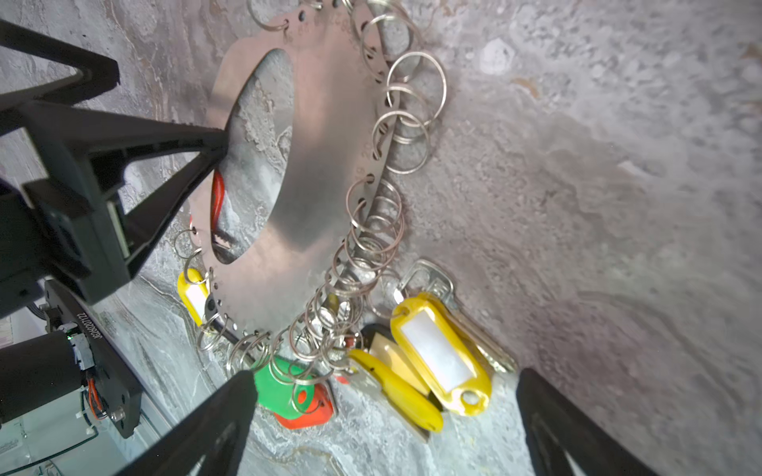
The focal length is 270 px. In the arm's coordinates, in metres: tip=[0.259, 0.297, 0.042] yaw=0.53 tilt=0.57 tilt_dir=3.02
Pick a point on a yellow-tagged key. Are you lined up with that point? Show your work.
Yellow-tagged key: at (445, 364)
Spot straight below the gripper: (401, 355)
Offset right in the picture ≈ 0.019 m
Offset up in the picture ≈ 0.001 m
Picture right, in the arm's axes = (cos(yaw), sin(yaw)) = (cos(0.53), sin(0.53)) = (0.863, 0.506)
Picture up, in the arm's axes = (-sin(yaw), cos(yaw)) = (-0.506, 0.863)
Move = offset right * picture right + offset up * picture up = 0.019 * (0.863, 0.506) + 0.001 * (-0.506, 0.863) = (0.016, 0.010) m
Goal = tip + move = (0.259, 0.297) + (0.016, 0.010) = (0.275, 0.307) m
Length of the move = sqrt(0.016^2 + 0.010^2) = 0.019 m
Lined up (within 0.02 m)? 0.019 < 0.02, so yes
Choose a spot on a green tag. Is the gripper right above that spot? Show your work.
Green tag: at (274, 399)
Spot straight below the gripper: (401, 355)
Offset right in the picture ≈ -0.076 m
Offset up in the picture ≈ -0.045 m
Picture right, in the arm's axes = (cos(yaw), sin(yaw)) = (cos(0.53), sin(0.53)) = (0.863, 0.506)
Picture up, in the arm's axes = (-sin(yaw), cos(yaw)) = (-0.506, 0.863)
Move = offset right * picture right + offset up * picture up = -0.076 * (0.863, 0.506) + (-0.045) * (-0.506, 0.863) = (-0.043, -0.077) m
Goal = tip + move = (0.259, 0.297) + (-0.043, -0.077) = (0.216, 0.220) m
Length of the move = sqrt((-0.043)^2 + (-0.077)^2) = 0.088 m
Lined up (within 0.02 m)? 0.088 >= 0.02, so no
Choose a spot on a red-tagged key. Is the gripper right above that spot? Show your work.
Red-tagged key: at (318, 413)
Spot straight below the gripper: (401, 355)
Offset right in the picture ≈ -0.051 m
Offset up in the picture ≈ -0.049 m
Picture right, in the arm's axes = (cos(yaw), sin(yaw)) = (cos(0.53), sin(0.53)) = (0.863, 0.506)
Picture up, in the arm's axes = (-sin(yaw), cos(yaw)) = (-0.506, 0.863)
Move = offset right * picture right + offset up * picture up = -0.051 * (0.863, 0.506) + (-0.049) * (-0.506, 0.863) = (-0.019, -0.068) m
Goal = tip + move = (0.259, 0.297) + (-0.019, -0.068) = (0.240, 0.229) m
Length of the move = sqrt((-0.019)^2 + (-0.068)^2) = 0.071 m
Lined up (within 0.02 m)? 0.071 >= 0.02, so no
